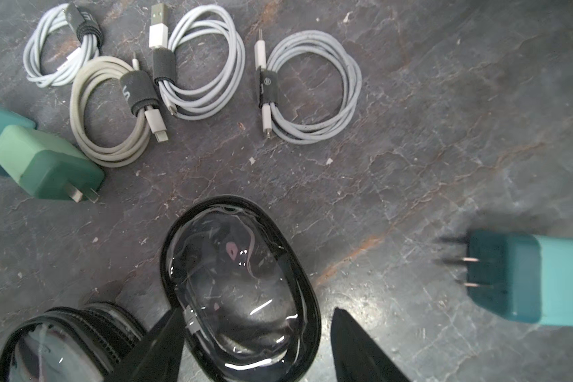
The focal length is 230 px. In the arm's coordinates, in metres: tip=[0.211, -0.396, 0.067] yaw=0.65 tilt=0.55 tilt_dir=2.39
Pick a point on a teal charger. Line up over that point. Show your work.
Teal charger: pixel (520, 267)
Spot straight below the gripper: (262, 279)
Offset right in the picture ≈ 0.133 m
Offset up in the picture ≈ 0.017 m
Picture right, in the arm's axes = (cos(yaw), sin(yaw)) = (cos(0.65), sin(0.65)) = (0.796, 0.605)
Picture up, in the arm's axes = (-sin(yaw), cos(yaw)) = (-0.605, 0.796)
Move = offset right × picture right + offset up × picture up = 0.133 × (0.796, 0.605) + 0.017 × (-0.605, 0.796) = (0.096, 0.094) m
New position = tip + move = (0.211, -0.396) + (0.096, 0.094) = (0.307, -0.302) m
Distance to move = √(0.096² + 0.094²) = 0.134 m
Lined up already (within 0.02 m)? 0.134 ≥ 0.02, so no
